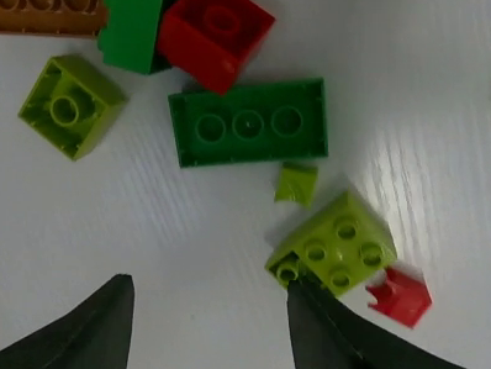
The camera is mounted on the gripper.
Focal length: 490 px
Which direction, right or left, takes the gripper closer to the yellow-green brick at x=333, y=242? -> right
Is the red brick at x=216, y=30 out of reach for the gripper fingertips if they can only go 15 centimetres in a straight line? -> no
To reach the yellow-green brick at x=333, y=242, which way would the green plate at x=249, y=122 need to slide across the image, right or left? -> right
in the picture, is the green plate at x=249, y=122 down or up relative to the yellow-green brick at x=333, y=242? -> up
